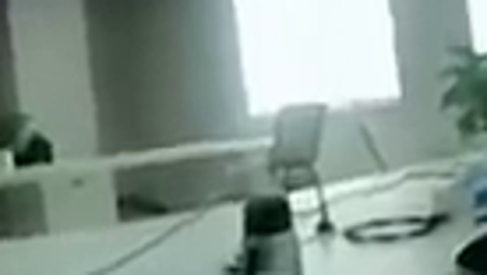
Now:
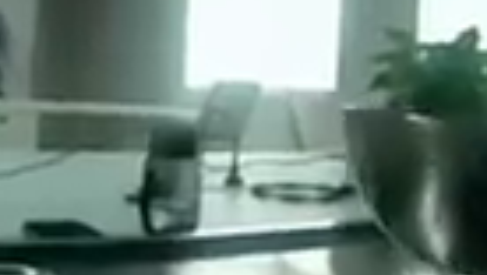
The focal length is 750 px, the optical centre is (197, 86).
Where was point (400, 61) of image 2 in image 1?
[466, 75]
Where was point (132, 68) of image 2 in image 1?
[194, 106]
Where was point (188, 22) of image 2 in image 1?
[241, 52]
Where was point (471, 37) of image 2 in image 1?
out of view
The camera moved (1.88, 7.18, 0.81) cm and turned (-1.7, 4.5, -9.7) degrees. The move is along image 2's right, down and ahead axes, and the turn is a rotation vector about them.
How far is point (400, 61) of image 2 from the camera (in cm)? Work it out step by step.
Same point in image 1: (466, 75)
Lens distortion: too large to triangulate
Depth by eye ≈ 149.4 cm
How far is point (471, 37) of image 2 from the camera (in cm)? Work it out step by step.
Same point in image 1: out of view, so can't triangulate
Depth by eye ≈ 151.1 cm
